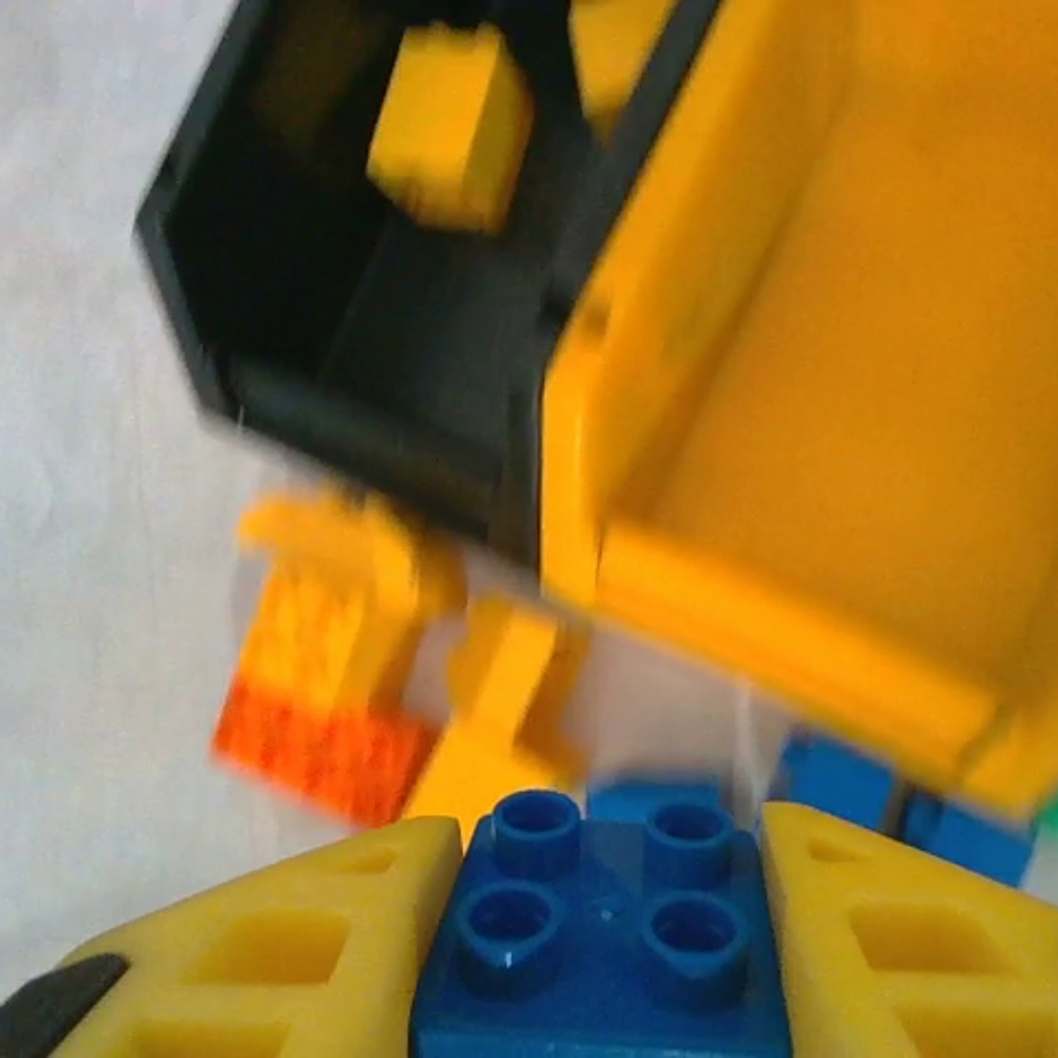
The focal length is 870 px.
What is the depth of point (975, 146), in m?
0.229
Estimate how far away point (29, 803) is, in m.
0.296
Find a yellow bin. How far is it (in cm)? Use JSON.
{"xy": [924, 384], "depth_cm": 22.5}
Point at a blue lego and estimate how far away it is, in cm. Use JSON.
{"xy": [589, 937], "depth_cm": 7.3}
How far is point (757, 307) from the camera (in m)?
0.240
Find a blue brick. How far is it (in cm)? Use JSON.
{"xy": [825, 772], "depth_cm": 19.4}
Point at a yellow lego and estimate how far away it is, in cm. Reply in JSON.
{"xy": [452, 122], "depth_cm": 24.1}
